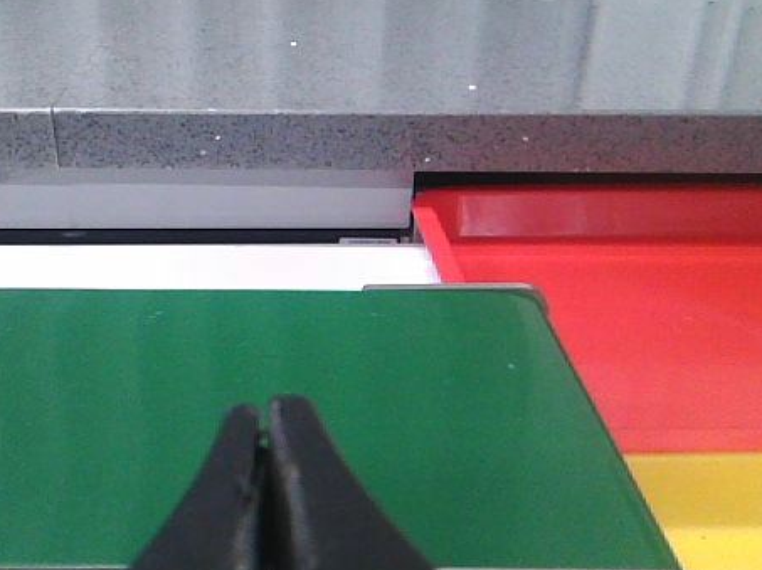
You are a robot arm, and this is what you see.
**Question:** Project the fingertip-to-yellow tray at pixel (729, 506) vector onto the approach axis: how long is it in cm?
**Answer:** 17.7 cm.

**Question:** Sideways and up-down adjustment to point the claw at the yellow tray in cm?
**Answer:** Right 18.2 cm; down 14.5 cm.

